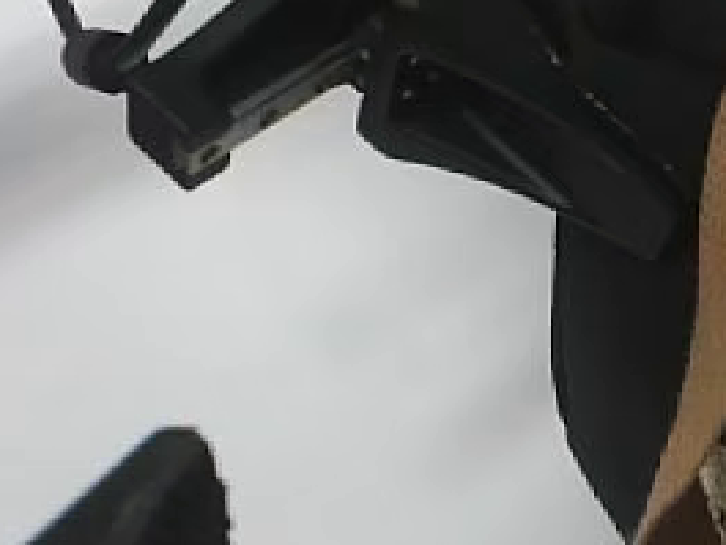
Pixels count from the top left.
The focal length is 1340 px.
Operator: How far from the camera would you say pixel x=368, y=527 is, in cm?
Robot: approx. 39.2 cm
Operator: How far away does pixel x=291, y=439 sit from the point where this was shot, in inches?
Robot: approx. 16.6 in
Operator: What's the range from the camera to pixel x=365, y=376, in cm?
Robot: approx. 42.5 cm
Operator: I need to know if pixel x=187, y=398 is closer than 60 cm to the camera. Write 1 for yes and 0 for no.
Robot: 1
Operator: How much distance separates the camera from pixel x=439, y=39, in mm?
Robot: approx. 268 mm
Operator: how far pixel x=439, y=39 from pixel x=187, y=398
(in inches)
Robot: approx. 8.3 in
